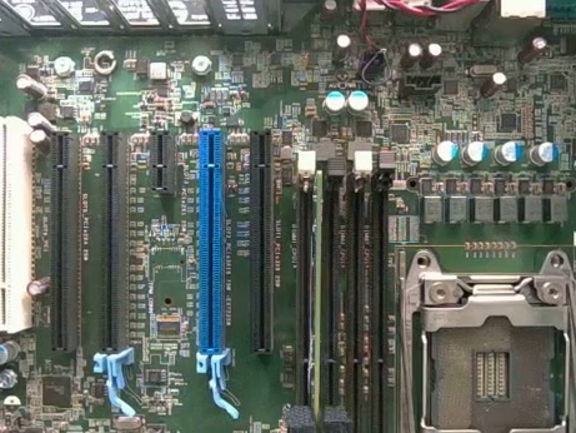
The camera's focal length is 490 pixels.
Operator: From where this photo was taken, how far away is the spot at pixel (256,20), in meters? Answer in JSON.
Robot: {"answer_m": 0.201}
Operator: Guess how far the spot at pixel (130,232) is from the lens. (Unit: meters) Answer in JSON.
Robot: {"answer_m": 0.210}
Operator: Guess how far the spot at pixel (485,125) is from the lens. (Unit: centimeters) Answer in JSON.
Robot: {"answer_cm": 21.1}
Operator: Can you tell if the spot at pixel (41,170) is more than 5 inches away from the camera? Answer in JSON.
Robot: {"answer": true}
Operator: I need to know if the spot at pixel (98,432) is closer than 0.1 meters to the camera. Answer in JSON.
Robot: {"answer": false}
